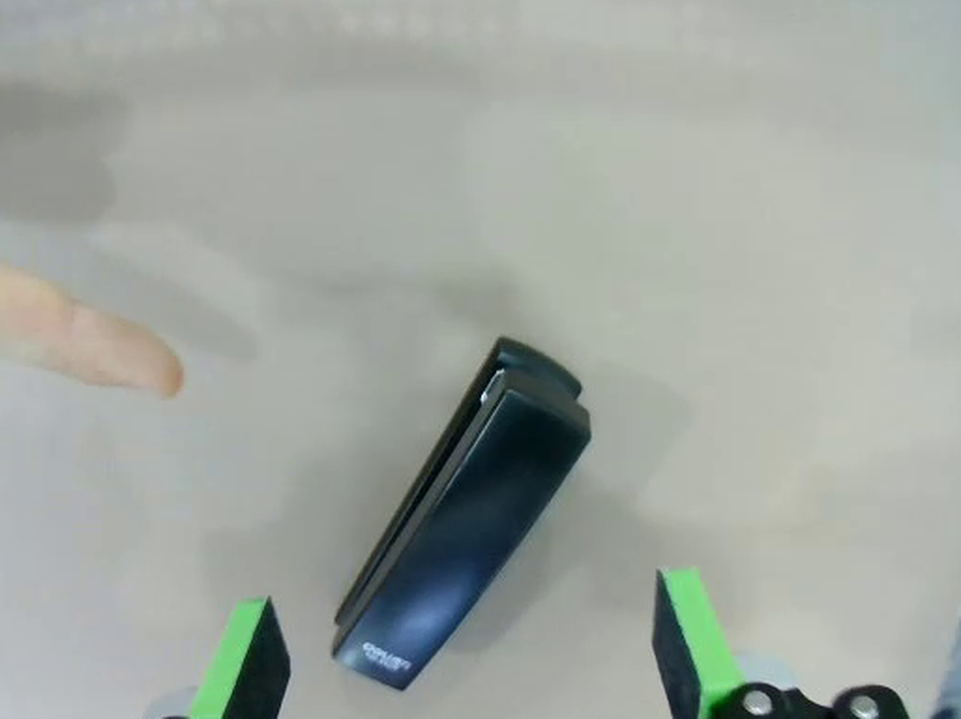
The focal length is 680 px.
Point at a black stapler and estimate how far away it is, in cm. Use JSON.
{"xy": [516, 437], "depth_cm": 17.5}
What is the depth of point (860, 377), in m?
0.221
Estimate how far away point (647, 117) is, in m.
0.209
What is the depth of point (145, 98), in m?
0.215
